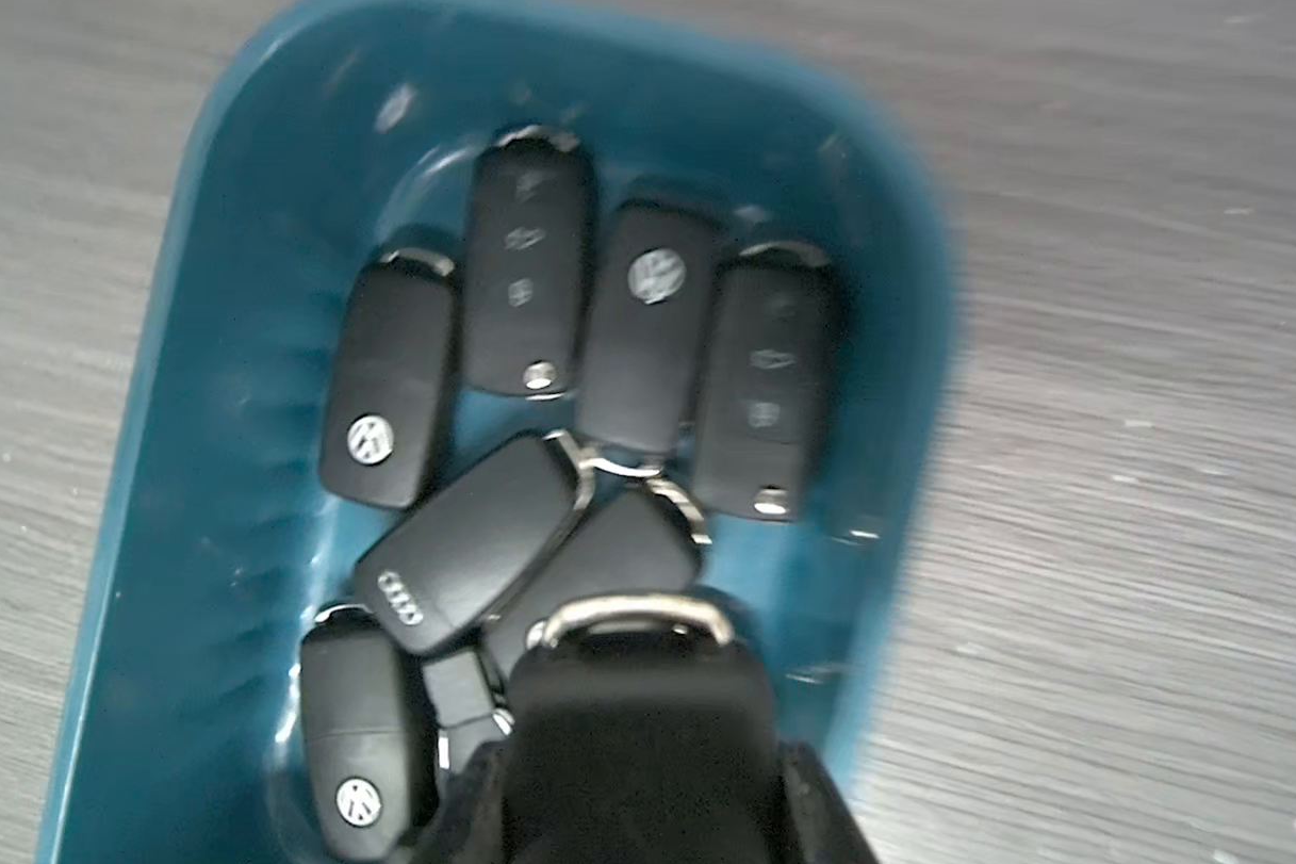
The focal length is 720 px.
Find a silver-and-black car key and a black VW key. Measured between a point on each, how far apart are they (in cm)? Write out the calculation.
Silver-and-black car key: pixel (365, 721), depth: about 19.9 cm
Black VW key: pixel (649, 308), depth: about 18.5 cm
Gap in the image plane: about 13.2 cm
Depth gap = 19.9 - 18.5 = 1.4 cm
Total distance = sqrt(gap in the image plane^2 + depth gap^2) = sqrt(13.2^2 + 1.4^2) = 13.3 cm
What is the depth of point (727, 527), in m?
0.197
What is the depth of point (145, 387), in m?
0.154
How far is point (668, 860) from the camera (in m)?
0.077
